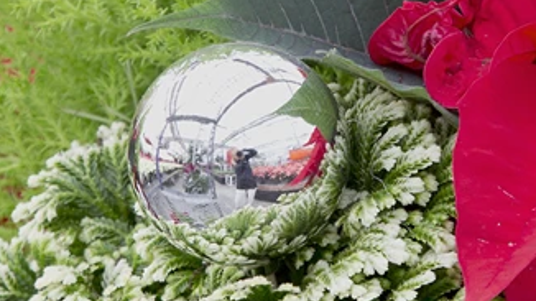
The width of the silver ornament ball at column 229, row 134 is 5.8 cm.
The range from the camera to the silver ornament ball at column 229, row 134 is 72.8 cm.
